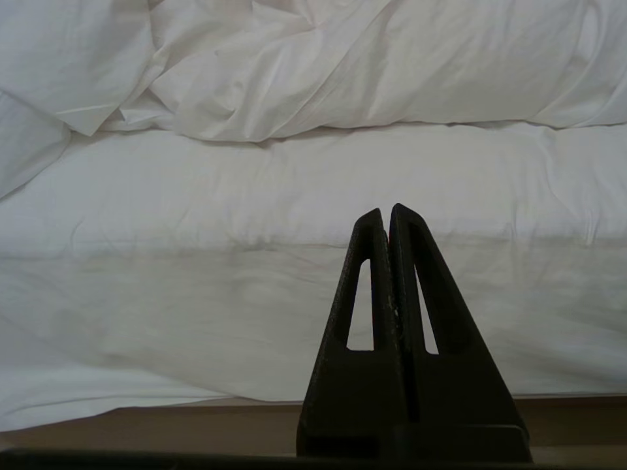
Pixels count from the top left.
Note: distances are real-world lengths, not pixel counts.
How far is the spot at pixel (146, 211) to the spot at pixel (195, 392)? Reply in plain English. Straight-line distance, the spot at pixel (146, 211) to the spot at pixel (195, 392): 23.0 centimeters.
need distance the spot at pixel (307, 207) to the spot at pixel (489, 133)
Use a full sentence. The vector from the spot at pixel (307, 207) to the spot at pixel (489, 133) has a length of 22.6 centimeters.
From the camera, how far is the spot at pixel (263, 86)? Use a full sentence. The z-distance from the camera to the spot at pixel (263, 86) is 42.2 centimeters.
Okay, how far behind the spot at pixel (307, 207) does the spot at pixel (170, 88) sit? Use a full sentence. The spot at pixel (170, 88) is farther from the camera than the spot at pixel (307, 207) by 6.3 centimeters.
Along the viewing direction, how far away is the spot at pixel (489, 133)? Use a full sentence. The camera sees the spot at pixel (489, 133) at a depth of 46.2 centimeters.
